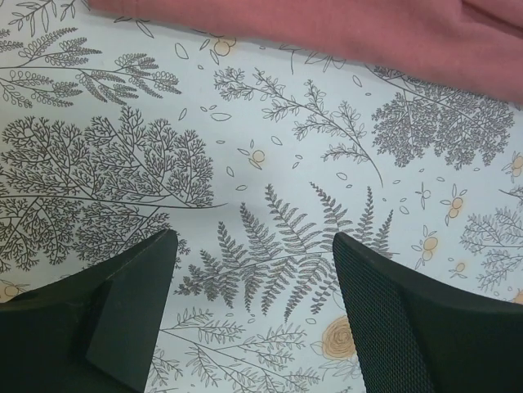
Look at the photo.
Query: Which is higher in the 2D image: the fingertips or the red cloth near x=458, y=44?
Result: The red cloth near x=458, y=44.
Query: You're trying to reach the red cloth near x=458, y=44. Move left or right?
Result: Right.
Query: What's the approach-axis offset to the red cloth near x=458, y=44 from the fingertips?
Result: About 4.2 inches.
